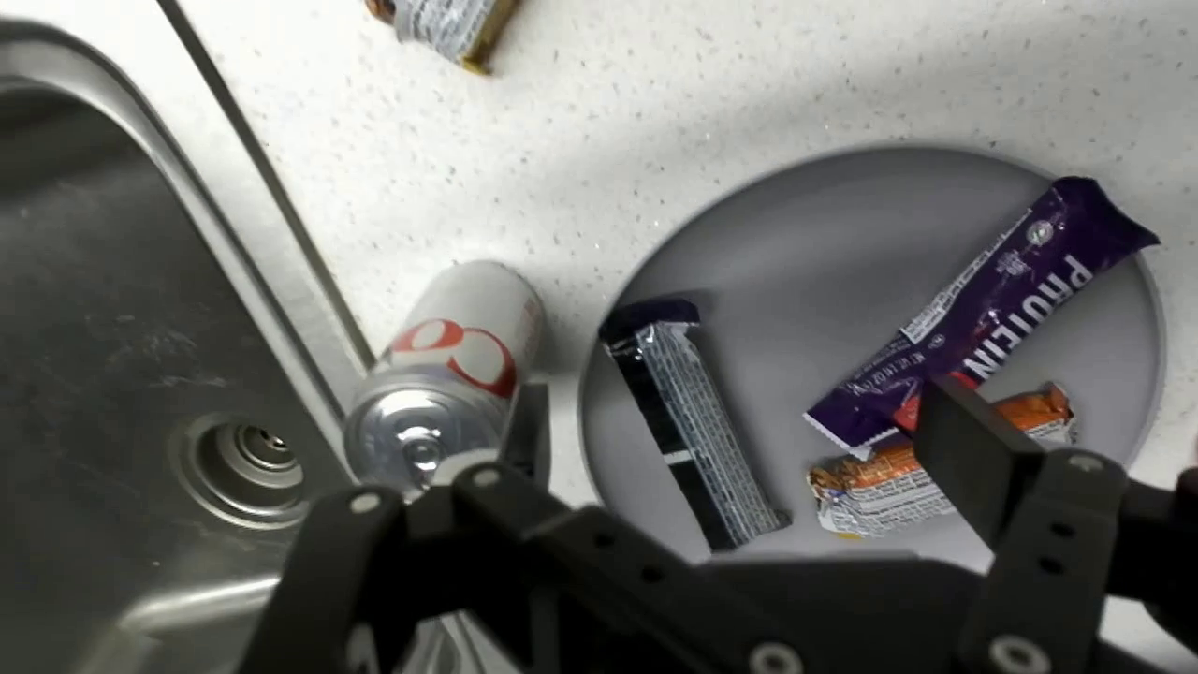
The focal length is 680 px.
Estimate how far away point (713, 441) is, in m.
0.32
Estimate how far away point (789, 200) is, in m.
0.28
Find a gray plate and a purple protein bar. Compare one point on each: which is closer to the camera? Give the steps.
Gray plate: pixel (812, 260), depth ≈ 29.9 cm
Purple protein bar: pixel (1071, 237), depth ≈ 26.0 cm
Depths: 26.0 < 29.9
Answer: purple protein bar
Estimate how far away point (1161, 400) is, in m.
0.33
